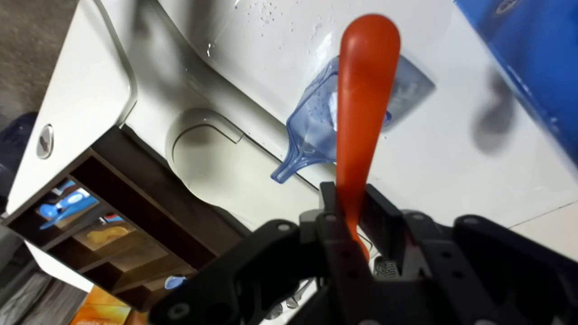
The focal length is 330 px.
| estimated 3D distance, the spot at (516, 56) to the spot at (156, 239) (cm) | 45.7 |
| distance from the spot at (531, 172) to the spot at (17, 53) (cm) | 188.9 |
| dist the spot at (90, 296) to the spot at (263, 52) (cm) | 64.8 |
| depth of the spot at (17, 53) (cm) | 145.4 |
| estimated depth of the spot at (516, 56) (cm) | 17.0 |
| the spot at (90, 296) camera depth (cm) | 68.1 |
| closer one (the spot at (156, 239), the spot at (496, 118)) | spot at (496, 118) |
